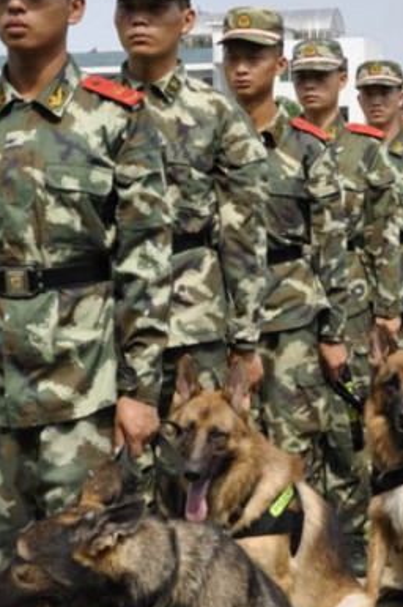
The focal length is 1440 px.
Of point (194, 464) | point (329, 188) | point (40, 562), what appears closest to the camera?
point (40, 562)

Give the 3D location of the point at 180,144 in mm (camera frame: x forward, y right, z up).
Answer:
(5651, -83, 624)

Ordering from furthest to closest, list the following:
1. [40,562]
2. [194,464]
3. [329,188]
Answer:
[329,188], [194,464], [40,562]

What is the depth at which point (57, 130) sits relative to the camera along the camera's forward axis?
443 centimetres

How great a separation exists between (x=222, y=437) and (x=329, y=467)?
8.32 feet

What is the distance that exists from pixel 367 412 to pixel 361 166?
1.59 meters

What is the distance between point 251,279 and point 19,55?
5.30 feet

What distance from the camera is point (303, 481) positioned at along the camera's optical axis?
19.5ft

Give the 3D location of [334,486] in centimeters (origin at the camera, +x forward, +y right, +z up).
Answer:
(796, 74, -101)

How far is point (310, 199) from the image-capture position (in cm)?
694

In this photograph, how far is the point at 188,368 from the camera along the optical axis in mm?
5447

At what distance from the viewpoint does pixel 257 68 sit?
261 inches

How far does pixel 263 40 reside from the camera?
21.7ft

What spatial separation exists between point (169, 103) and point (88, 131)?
4.42ft

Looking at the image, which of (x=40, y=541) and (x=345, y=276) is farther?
(x=345, y=276)

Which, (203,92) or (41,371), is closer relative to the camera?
(41,371)

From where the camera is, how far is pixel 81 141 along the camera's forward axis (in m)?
4.42

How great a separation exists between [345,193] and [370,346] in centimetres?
106

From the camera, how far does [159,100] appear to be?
5.75 metres

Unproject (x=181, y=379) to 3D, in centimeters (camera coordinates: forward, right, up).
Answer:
(547, -7, -29)

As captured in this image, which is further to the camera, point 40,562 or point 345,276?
point 345,276

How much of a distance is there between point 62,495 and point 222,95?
2.11m

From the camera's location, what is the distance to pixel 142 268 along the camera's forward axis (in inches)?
176
